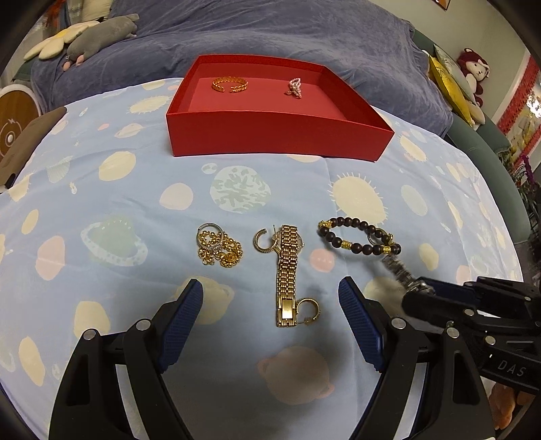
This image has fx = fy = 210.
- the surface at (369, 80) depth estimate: 0.638m
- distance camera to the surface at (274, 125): 0.174m
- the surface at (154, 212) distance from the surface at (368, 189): 0.211m
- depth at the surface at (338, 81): 0.280m
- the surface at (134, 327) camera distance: 0.067m
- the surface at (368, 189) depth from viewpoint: 0.208m
